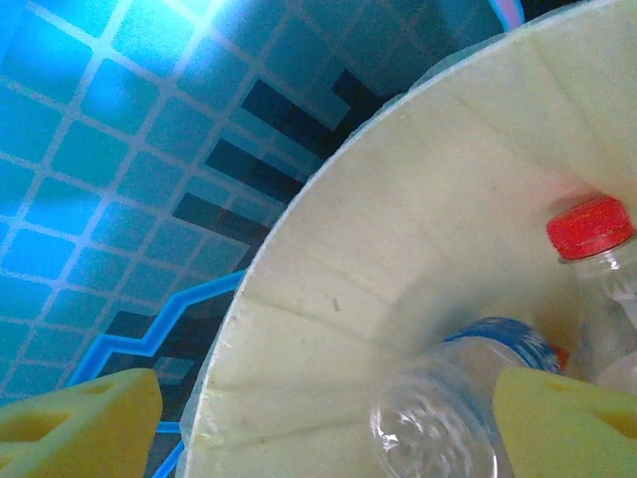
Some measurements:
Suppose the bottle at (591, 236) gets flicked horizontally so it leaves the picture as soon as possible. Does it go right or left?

right

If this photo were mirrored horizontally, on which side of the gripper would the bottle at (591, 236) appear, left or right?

left

